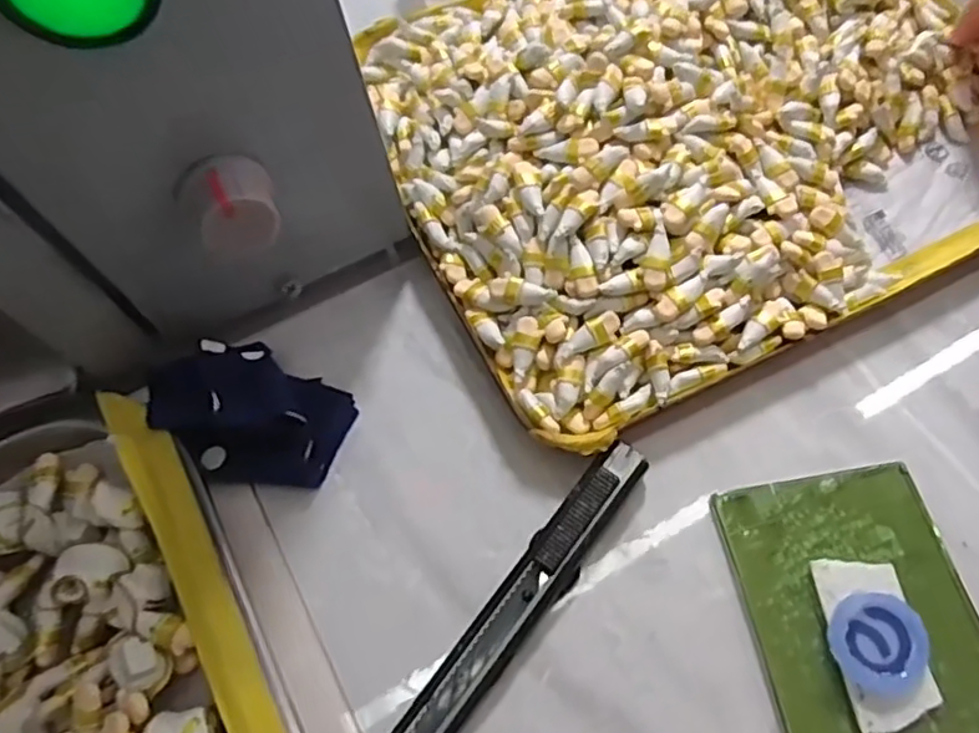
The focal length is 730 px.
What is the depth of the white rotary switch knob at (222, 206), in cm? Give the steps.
Edge pixels: (180, 206), (277, 206)
Actual size: about 2.6 cm
Size in the image = 277 - 180 = 97 px
Distance = focal length * actual size / size in the image = 730 * 2.6 / 97 = 19.6 cm
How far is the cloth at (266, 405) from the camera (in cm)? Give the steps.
Edge pixels: (147, 415), (358, 415)
Actual size: about 6.7 cm
Size in the image = 358 - 147 = 211 px
Distance = focal length * actual size / size in the image = 730 * 6.7 / 211 = 23.2 cm
